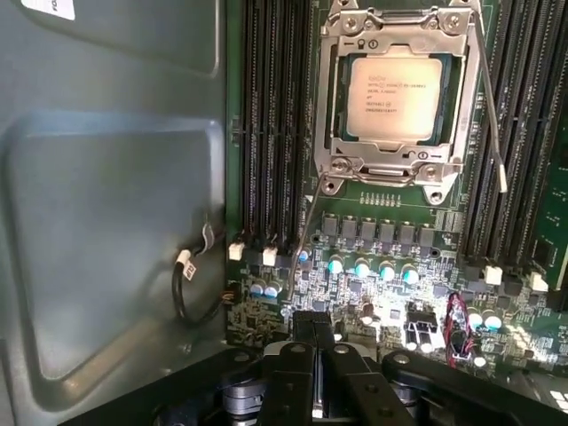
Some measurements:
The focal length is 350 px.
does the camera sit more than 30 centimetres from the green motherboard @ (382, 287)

nope

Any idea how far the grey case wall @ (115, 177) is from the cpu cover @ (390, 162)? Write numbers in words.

thirteen centimetres

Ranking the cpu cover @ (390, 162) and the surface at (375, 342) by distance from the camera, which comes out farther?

the surface at (375, 342)

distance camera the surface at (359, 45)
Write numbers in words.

seventeen centimetres

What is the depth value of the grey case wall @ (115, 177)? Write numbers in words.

thirteen centimetres

